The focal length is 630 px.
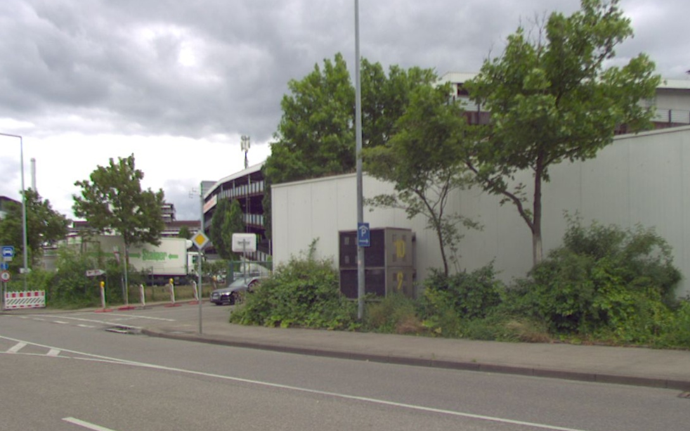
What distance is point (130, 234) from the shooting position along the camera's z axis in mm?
40377

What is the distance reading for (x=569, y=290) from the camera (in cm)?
1318

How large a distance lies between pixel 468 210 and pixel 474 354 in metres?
7.19

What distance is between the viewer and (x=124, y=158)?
39.7 metres

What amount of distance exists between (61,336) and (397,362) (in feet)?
36.8

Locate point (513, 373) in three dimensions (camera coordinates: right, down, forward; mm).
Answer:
(2786, 2536, 10349)

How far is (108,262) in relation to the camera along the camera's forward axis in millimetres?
37976

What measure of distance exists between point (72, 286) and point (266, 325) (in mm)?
21285

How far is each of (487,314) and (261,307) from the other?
7460mm

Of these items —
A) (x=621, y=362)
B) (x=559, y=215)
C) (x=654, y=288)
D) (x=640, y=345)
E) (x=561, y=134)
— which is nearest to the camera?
(x=621, y=362)

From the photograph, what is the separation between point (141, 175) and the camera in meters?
40.5

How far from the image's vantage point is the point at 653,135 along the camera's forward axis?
1526 centimetres

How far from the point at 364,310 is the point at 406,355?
5229 millimetres

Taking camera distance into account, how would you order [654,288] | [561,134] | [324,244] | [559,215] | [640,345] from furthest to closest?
[324,244], [559,215], [654,288], [561,134], [640,345]

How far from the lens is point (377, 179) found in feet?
66.4

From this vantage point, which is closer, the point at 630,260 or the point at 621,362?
the point at 621,362

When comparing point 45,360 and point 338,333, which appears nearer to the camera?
point 45,360

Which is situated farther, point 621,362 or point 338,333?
point 338,333

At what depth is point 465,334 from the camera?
14361mm

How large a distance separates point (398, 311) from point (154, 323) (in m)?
10.6

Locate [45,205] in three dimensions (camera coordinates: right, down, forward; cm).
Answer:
(-2262, -77, 4758)

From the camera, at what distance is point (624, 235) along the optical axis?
47.4ft

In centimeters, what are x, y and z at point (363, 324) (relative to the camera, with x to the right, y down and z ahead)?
(49, 284, 1674)
